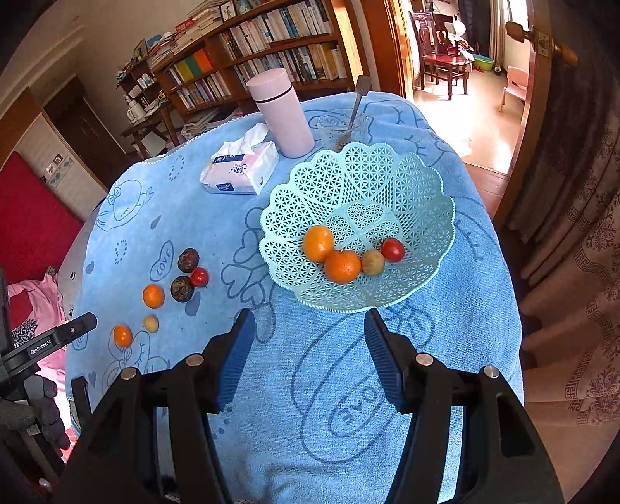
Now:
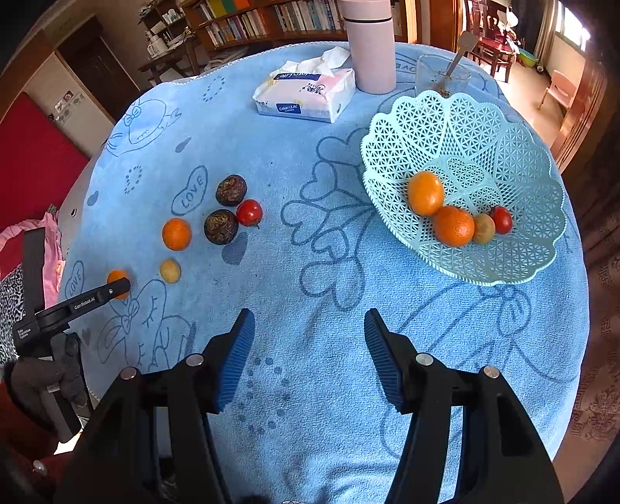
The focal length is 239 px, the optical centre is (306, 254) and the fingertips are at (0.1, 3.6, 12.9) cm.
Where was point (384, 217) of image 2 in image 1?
[272, 272]
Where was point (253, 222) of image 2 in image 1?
[202, 284]
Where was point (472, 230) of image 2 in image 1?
[358, 266]
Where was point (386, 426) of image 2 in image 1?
[305, 432]
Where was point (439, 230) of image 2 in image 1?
[328, 273]
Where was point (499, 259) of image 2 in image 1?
[388, 286]
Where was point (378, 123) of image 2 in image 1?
[278, 193]
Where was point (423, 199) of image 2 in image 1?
[313, 249]
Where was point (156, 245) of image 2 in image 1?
[140, 305]
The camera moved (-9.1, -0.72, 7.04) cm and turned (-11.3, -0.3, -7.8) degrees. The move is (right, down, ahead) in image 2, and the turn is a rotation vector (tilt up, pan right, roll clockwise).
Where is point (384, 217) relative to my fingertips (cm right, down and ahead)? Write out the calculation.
Same point in image 1: (272, 272)
Lens distortion: small
With the camera's turn undone = (272, 272) rotated by (11.3, 0.3, 7.8) degrees = (274, 220)
Disparity in x = 274 − 384 = -110 px
Pixels from centre = 274 − 306 = -32 px
Depth = (focal length × move right − pixels from centre × move ahead) ÷ disparity = (239 × (-9.1) − (-32) × 7.04) ÷ (-110) = (-2174.9 − (-225.28)) ÷ (-110) = -1949.62 ÷ (-110) = 17.7 cm
Right of the camera ≈ 6.0 cm
Down from the camera ≈ -2.8 cm
From the fingertips = (right, down, depth) − fingertips = (6.0, -2.8, 17.7) − (0.1, 3.6, 12.9) = (5.9, -6.4, 4.8) cm
Between the fingers? no
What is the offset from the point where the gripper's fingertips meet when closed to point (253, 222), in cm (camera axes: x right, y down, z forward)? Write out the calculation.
Same point in image 1: (202, 284)
Lens distortion: too large to triangulate
Depth ≈ 24.3 cm
Right of the camera = (x − centre x) × depth ÷ focal length = (253 − 306) × 24.3 ÷ 239 = -5.4 cm
Down from the camera = (y − centre y) × depth ÷ focal length = (222 − 254) × 24.3 ÷ 239 = -3.3 cm
From the fingertips = (right, down, depth) − fingertips = (-5.4, -3.3, 24.3) − (0.1, 3.6, 12.9) = (-5.5, -6.9, 11.4) cm
Between the fingers? no
